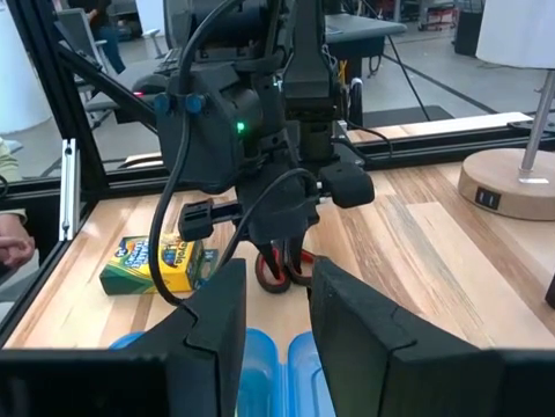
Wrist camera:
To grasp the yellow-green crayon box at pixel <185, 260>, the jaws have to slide left.
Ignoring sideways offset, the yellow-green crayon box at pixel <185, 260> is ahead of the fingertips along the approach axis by 26.3 cm.
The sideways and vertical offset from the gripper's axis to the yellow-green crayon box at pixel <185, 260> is 6.9 cm to the left and 13.7 cm down.
